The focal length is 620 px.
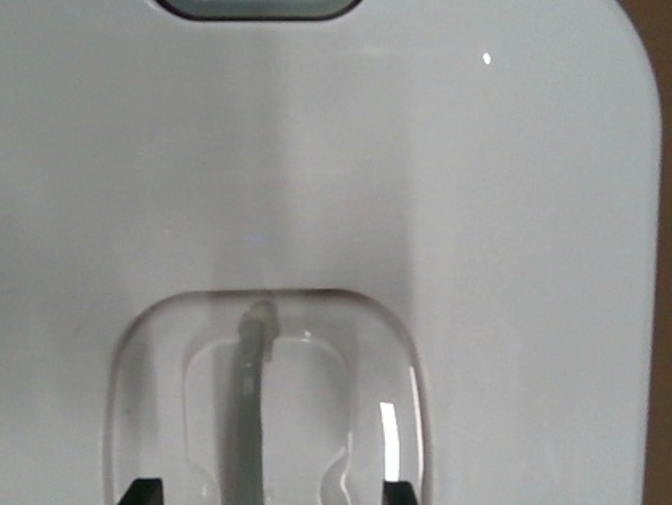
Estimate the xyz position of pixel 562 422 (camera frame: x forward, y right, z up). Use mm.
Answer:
(191, 70, -53)

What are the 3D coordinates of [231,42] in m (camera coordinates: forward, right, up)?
(0.170, -0.028, 0.056)

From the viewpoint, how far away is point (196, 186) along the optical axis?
17.4cm

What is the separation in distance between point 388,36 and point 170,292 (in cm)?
9.4

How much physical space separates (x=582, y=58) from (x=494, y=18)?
0.027m

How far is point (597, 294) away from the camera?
0.188m

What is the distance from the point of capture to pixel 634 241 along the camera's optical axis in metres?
0.187

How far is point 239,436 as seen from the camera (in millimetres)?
184

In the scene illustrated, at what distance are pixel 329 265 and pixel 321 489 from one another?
7.1cm

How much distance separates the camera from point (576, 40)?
179 millimetres

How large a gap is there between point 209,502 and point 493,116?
0.142 metres

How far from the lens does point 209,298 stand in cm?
17.8

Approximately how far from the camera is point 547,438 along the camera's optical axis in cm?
19.1

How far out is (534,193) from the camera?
0.599ft

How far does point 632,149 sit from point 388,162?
71mm

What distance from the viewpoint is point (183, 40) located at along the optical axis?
169 millimetres

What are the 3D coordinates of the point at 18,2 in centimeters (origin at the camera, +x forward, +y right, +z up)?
(16.5, -8.4, 6.6)
